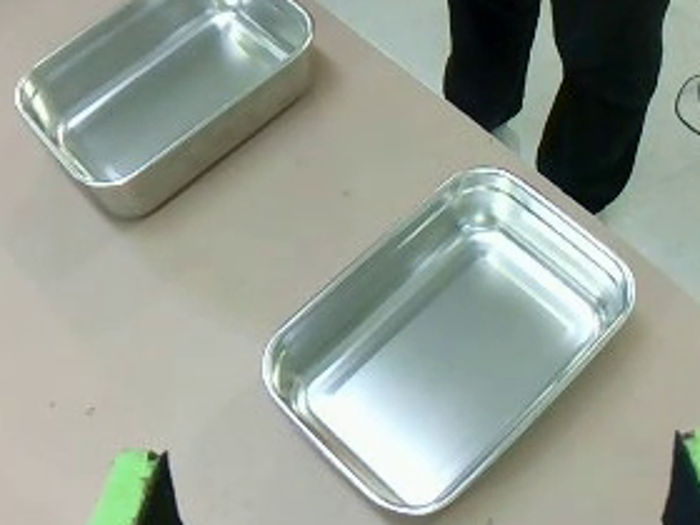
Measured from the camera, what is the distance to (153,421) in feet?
1.670

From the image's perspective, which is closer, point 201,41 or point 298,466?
point 298,466

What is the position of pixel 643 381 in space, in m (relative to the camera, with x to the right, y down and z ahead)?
(0.168, 0.069, 0.496)

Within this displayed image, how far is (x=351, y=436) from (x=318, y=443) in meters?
0.040

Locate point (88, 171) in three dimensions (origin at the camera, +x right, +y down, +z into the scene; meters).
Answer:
(-0.179, -0.061, 0.596)

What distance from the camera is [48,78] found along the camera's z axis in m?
0.581

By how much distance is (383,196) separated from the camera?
56.6cm

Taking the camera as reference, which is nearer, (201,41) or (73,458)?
(73,458)

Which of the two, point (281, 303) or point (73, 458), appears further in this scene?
point (281, 303)

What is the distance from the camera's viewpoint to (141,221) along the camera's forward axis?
22.52 inches

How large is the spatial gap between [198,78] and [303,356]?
23.5cm

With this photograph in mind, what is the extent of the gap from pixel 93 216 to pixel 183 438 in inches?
6.63

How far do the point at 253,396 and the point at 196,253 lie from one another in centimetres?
10.3

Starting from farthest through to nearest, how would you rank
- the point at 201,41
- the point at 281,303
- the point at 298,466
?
the point at 201,41 > the point at 281,303 > the point at 298,466

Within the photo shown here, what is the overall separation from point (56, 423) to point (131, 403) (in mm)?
48

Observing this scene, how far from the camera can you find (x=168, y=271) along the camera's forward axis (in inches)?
21.81

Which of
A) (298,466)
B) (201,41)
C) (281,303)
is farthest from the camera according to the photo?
(201,41)

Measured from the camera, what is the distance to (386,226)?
55.5cm

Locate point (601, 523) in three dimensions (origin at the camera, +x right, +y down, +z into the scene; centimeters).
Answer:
(13.5, 14.2, 46.1)

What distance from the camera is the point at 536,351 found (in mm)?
513

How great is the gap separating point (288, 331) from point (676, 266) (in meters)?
1.180

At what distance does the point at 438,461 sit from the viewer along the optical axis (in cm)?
48.8

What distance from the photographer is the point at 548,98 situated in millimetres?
1692
